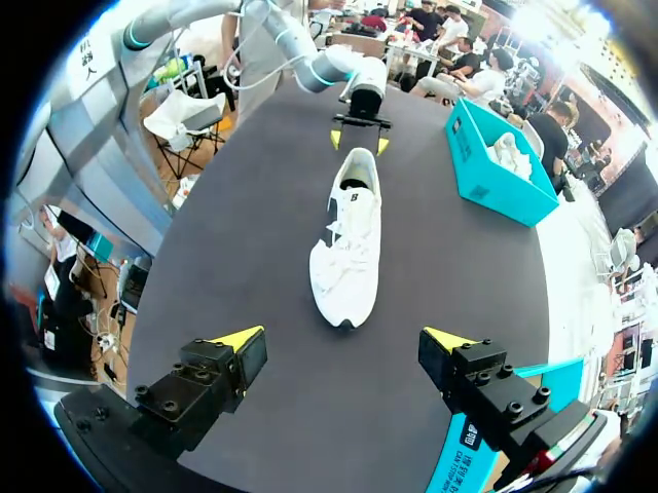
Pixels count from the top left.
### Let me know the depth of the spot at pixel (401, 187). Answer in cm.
46.5 cm

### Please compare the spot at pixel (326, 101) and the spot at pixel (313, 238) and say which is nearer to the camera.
the spot at pixel (313, 238)

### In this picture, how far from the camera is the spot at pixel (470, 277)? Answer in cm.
39.1 cm

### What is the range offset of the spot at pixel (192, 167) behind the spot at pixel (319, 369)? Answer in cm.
107.4 cm

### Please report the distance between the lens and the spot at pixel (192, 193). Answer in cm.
40.2 cm

